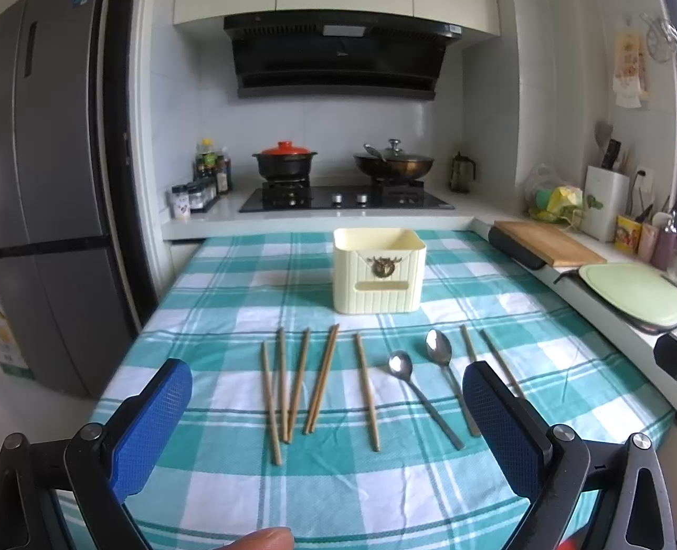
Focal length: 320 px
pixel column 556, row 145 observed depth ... 98.2 cm.
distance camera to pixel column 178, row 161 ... 104.9 cm.
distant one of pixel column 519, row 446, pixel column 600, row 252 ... Pixel column 600, row 252.
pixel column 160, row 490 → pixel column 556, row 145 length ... 146.9 cm.
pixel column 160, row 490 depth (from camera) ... 24.7 cm.
